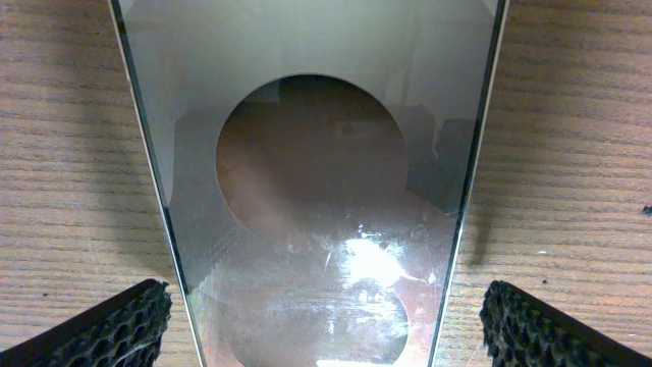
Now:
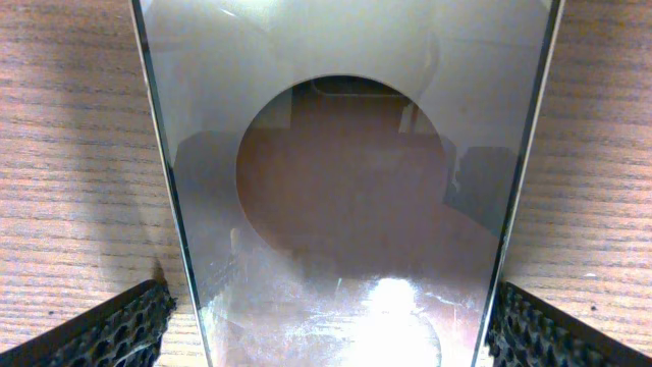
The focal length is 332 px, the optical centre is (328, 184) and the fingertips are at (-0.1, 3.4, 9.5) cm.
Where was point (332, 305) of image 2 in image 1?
[308, 282]
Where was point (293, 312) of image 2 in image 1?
[273, 289]
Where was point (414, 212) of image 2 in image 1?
[379, 197]
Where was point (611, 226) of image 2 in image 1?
[559, 208]
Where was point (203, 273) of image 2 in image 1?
[190, 255]
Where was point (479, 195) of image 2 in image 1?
[437, 181]
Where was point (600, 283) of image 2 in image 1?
[550, 260]
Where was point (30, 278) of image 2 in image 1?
[23, 263]
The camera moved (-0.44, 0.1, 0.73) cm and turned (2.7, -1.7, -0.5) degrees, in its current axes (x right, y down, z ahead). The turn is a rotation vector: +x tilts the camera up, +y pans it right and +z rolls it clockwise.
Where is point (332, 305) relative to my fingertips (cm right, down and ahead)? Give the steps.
In image 1: (308, 282)
Lens distortion: small
With the camera's turn undone = (308, 282) rotated by (-2.7, 1.7, 0.5) degrees = (317, 299)
Disparity in x = 317 - 332 = -15 px
Pixels from centre = 317 - 328 = -11 px
Depth = (focal length * move right - pixels from centre * move ahead) / disparity = (332 * (-0.44) - (-11) * 0.73) / (-15) = (-146.08 - (-8.03)) / (-15) = -138.05 / (-15) = 9.2 cm
Right of the camera = (x - centre x) * depth / focal length = (332 - 328) * 9.2 / 332 = 0.1 cm
Down from the camera = (y - centre y) * depth / focal length = (305 - 184) * 9.2 / 332 = 3.4 cm
From the fingertips = (right, down, depth) - fingertips = (0.1, 3.4, 9.2) - (-0.1, 3.4, 9.5) = (0.2, 0.0, -0.3) cm
If I closed now, would that point be between the fingertips? yes
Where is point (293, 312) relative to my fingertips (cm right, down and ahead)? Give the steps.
In image 1: (273, 289)
Lens distortion: small
With the camera's turn undone = (273, 289) rotated by (-2.7, 1.7, 0.5) degrees = (281, 306)
Disparity in x = 281 - 293 = -12 px
Pixels from centre = 281 - 328 = -47 px
Depth = (focal length * move right - pixels from centre * move ahead) / disparity = (332 * (-0.44) - (-47) * 0.73) / (-12) = (-146.08 - (-34.31)) / (-12) = -111.77 / (-12) = 9.3 cm
Right of the camera = (x - centre x) * depth / focal length = (293 - 328) * 9.3 / 332 = -1.0 cm
Down from the camera = (y - centre y) * depth / focal length = (312 - 184) * 9.3 / 332 = 3.6 cm
From the fingertips = (right, down, depth) - fingertips = (-1.0, 3.6, 9.3) - (-0.1, 3.4, 9.5) = (-0.9, 0.2, -0.2) cm
If I closed now, would that point be between the fingertips? yes
